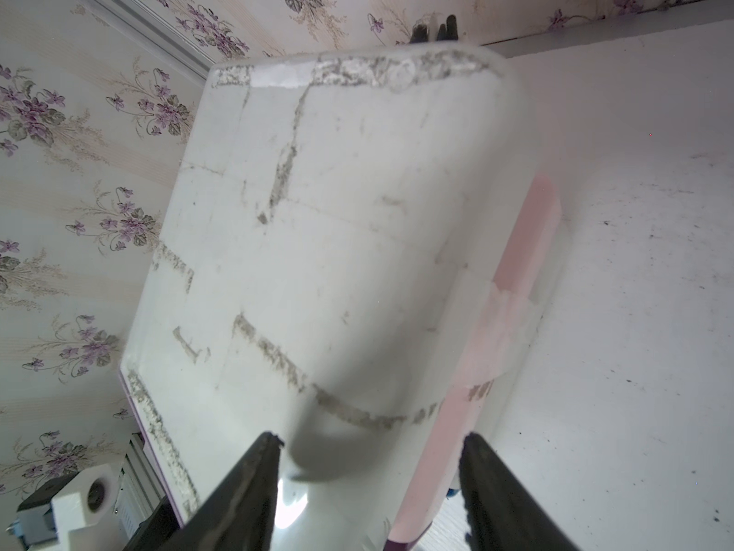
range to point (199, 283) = 15.5 cm.
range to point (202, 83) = 61.7 cm.
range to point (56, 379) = 55.1 cm.
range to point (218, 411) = 12.9 cm.
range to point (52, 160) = 48.7 cm.
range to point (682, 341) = 21.7 cm.
